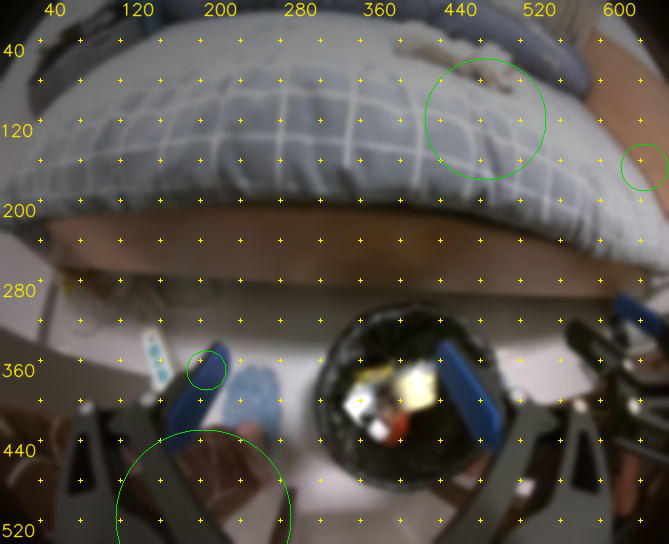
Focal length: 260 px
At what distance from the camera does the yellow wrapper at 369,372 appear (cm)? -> 49.9
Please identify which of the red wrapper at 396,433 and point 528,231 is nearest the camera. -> point 528,231
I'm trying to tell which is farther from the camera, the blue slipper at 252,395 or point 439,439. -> blue slipper at 252,395
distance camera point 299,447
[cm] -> 47.8
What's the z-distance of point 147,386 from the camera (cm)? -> 48.1
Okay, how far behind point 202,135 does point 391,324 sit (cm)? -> 21.8
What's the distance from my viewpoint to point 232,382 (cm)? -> 50.2
